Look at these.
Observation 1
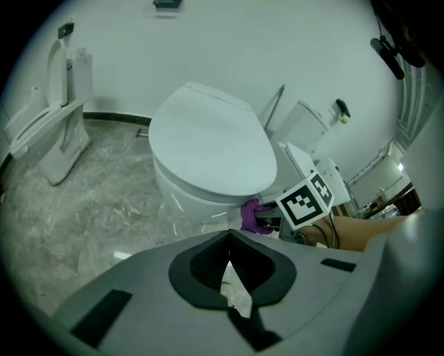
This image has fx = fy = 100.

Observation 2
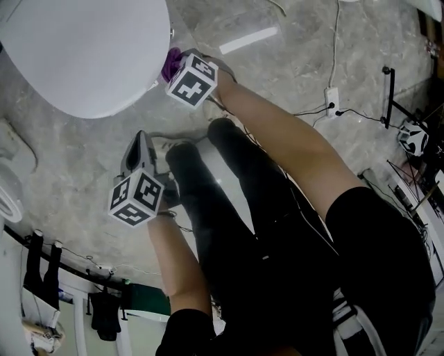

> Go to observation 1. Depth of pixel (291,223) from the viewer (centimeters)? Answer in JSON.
{"value_cm": 13.8}
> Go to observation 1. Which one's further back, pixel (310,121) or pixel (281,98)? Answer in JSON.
{"value": "pixel (281,98)"}
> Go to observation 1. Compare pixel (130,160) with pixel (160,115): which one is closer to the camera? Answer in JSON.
{"value": "pixel (160,115)"}
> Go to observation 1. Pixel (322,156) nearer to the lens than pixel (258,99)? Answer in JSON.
{"value": false}
